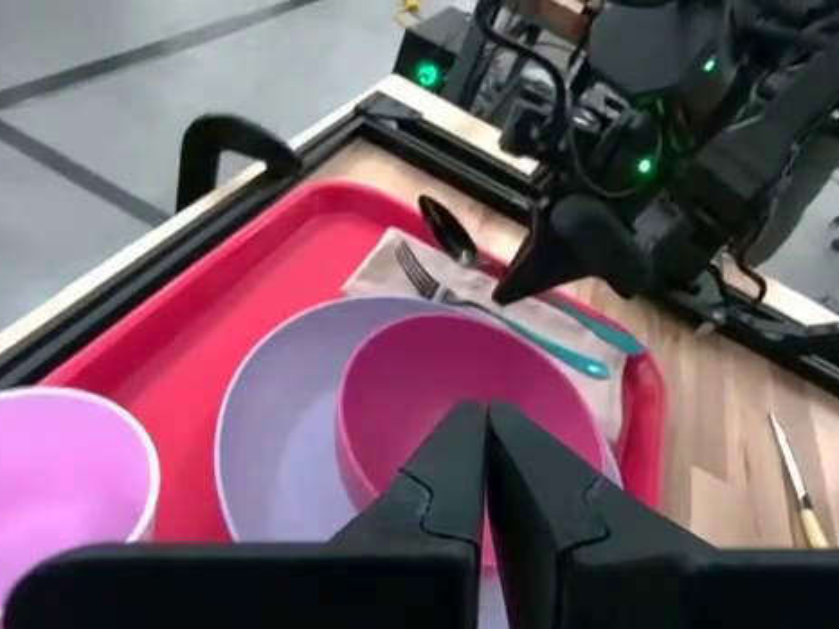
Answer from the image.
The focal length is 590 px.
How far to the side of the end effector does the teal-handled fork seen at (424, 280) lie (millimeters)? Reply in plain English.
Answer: It's 23 mm left.
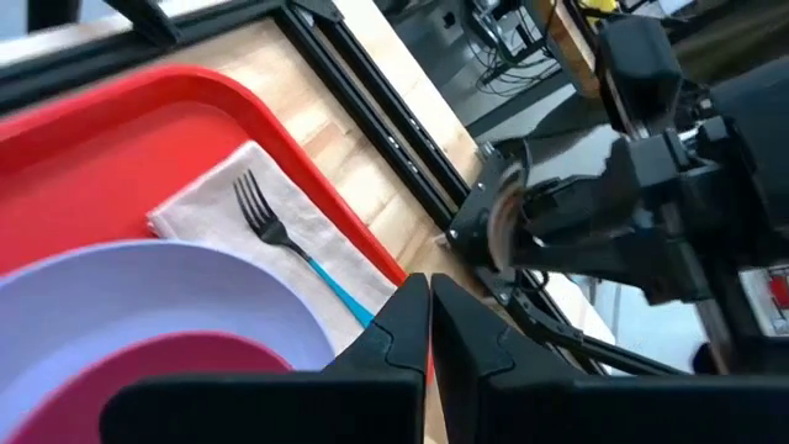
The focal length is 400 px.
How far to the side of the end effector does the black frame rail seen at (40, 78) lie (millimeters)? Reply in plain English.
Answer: It's 241 mm left.
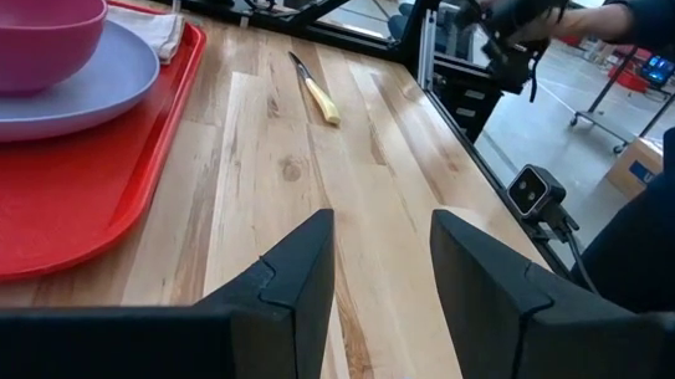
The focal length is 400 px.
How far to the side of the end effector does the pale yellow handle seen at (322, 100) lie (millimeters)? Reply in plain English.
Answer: It's 49 mm left.
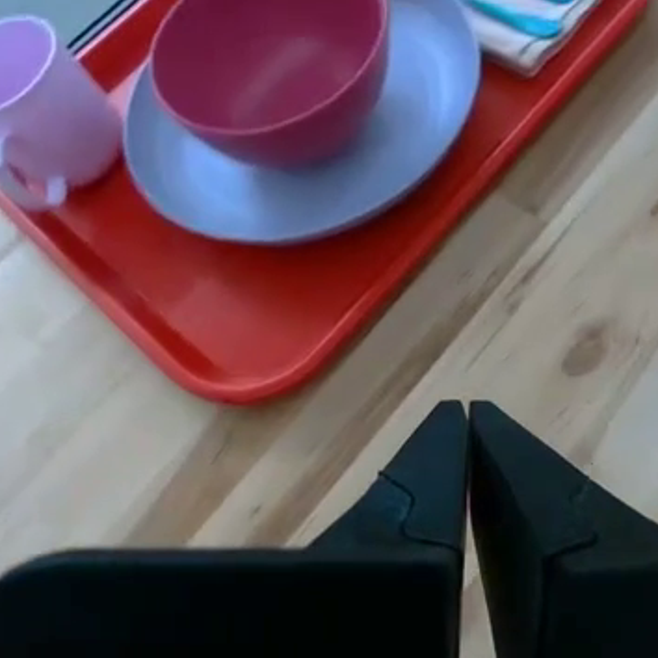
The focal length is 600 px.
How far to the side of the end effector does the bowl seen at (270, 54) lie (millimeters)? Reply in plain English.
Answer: It's 114 mm left.
